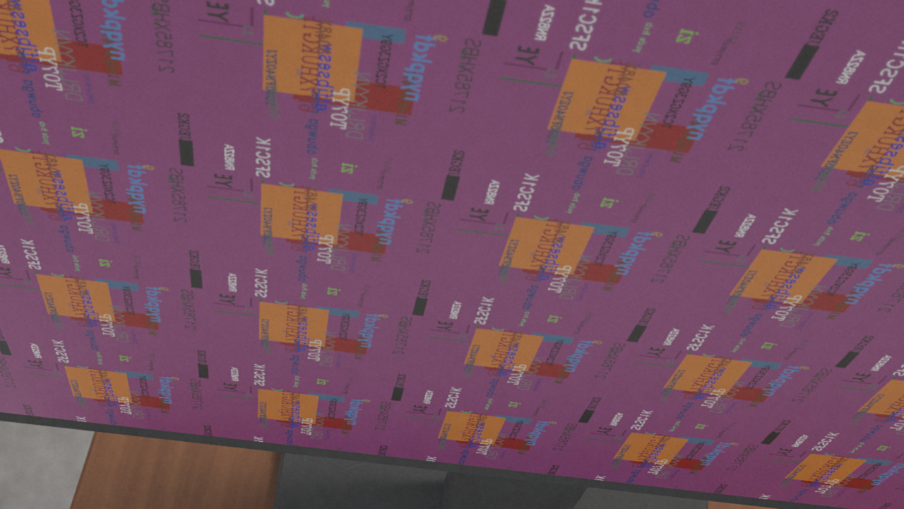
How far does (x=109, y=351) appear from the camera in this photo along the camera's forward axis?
17.38 inches

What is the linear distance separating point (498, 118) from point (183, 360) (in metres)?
0.19

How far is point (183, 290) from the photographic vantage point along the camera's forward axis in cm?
39.7

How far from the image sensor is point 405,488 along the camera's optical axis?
0.63m

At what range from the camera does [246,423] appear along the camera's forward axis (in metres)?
0.49

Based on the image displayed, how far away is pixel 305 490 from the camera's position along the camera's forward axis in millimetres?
621

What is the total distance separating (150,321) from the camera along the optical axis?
418 mm

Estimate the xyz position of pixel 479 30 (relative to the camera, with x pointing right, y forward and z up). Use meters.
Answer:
(0.006, 0.280, 0.050)

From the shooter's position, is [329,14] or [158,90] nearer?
[329,14]

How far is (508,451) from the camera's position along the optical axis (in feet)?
1.63

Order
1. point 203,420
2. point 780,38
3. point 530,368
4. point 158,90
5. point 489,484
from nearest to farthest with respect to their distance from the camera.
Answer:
point 780,38 < point 158,90 < point 530,368 < point 203,420 < point 489,484

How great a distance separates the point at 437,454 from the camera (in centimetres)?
50.6

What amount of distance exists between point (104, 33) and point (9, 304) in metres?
0.16

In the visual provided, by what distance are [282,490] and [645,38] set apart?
1.307ft

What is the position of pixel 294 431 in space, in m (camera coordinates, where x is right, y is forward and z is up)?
(-0.062, 0.495, -0.069)

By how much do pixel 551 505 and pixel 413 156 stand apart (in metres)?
0.30

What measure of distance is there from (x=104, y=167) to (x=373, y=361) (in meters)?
0.13

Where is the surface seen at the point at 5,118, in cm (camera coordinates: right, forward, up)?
(-11.4, 32.2, 3.5)

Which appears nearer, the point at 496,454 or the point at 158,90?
the point at 158,90

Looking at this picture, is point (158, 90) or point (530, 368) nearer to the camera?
point (158, 90)

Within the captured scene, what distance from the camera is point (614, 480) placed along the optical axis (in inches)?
20.39

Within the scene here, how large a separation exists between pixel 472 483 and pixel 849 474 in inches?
6.38

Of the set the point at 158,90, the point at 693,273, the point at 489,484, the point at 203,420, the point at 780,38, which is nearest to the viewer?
the point at 780,38
